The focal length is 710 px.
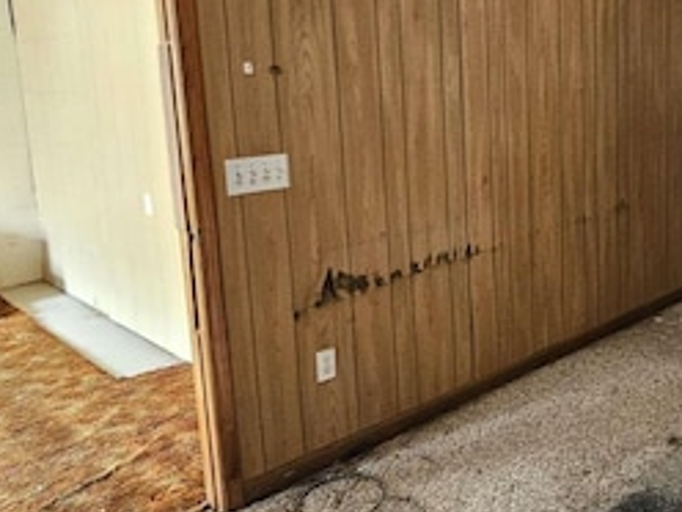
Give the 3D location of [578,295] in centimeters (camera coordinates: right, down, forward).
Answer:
(123, 22, 357)

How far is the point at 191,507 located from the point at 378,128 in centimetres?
146

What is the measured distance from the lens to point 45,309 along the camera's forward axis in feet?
17.7

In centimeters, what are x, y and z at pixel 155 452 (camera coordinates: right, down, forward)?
(-65, 75, 321)

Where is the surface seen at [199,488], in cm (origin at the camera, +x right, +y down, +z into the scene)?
(-44, 81, 287)

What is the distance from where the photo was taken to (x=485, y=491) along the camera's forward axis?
254cm

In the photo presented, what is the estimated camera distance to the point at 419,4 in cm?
276

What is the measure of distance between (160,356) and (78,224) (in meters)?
1.41

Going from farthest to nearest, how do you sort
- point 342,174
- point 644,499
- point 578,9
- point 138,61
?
point 138,61
point 578,9
point 342,174
point 644,499

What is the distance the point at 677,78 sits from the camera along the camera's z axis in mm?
3776

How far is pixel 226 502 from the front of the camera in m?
2.68

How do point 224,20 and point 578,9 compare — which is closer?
point 224,20

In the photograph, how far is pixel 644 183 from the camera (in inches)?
148

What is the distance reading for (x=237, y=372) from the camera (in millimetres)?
2646

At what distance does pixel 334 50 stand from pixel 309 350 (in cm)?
109

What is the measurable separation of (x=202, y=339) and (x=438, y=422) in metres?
1.07

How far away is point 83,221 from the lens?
519 cm

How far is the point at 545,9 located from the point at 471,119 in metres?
0.68

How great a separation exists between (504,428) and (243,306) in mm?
1167

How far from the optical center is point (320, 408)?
285cm

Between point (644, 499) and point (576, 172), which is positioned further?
point (576, 172)

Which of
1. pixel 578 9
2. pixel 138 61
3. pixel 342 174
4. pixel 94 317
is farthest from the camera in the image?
pixel 94 317

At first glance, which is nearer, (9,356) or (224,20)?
(224,20)
